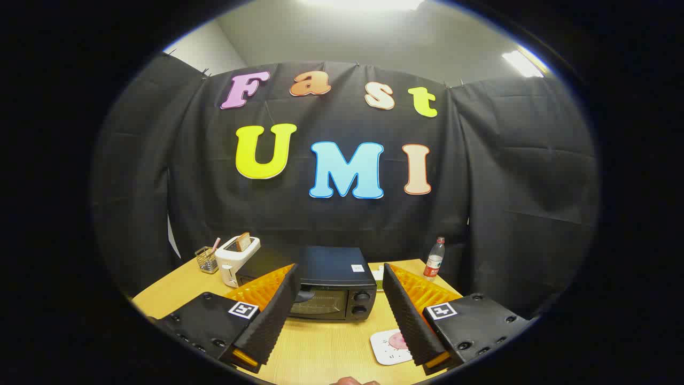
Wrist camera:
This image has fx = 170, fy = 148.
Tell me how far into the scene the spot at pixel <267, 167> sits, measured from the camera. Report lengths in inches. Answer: About 28.3 inches
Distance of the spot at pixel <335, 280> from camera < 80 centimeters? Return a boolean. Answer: True
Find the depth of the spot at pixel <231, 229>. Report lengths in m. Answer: About 0.690 meters
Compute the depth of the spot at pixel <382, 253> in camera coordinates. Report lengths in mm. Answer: About 820 millimeters
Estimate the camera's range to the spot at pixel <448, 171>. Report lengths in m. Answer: About 0.817 meters
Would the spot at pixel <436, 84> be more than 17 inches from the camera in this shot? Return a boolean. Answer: True
